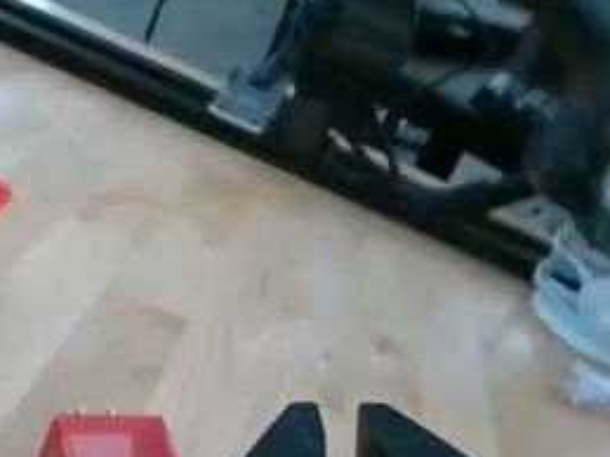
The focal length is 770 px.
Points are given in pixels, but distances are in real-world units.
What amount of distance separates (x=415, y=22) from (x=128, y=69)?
0.25 metres

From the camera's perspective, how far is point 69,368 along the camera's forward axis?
13.13 inches

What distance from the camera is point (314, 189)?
0.65 metres

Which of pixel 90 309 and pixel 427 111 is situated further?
pixel 427 111

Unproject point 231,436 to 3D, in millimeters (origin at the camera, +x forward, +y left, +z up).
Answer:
(339, 33, -95)

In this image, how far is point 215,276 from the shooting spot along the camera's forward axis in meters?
0.46

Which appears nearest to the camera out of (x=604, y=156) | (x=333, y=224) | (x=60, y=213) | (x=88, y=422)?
(x=604, y=156)

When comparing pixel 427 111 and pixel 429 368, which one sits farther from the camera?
pixel 427 111

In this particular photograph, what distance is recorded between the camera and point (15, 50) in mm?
644

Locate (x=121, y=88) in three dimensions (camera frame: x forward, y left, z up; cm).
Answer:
(65.6, 15.8, 11.9)

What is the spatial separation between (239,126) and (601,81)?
0.45 meters

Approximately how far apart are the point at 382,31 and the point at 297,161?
0.12 meters

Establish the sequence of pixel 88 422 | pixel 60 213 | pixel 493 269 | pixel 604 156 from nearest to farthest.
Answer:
pixel 604 156, pixel 88 422, pixel 60 213, pixel 493 269

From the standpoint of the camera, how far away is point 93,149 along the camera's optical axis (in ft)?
1.78

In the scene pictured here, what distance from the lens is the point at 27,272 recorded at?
38.2cm

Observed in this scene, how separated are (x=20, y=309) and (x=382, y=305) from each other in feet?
0.82

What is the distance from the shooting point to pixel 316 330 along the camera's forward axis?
454 mm

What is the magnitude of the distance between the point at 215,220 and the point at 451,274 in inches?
8.01

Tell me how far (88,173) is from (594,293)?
377 millimetres

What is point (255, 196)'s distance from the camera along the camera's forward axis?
1.941 ft

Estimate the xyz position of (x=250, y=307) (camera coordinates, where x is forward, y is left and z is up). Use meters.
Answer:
(0.444, 0.032, -0.047)

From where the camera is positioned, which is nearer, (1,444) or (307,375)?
(1,444)

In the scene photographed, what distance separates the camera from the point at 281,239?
542 mm
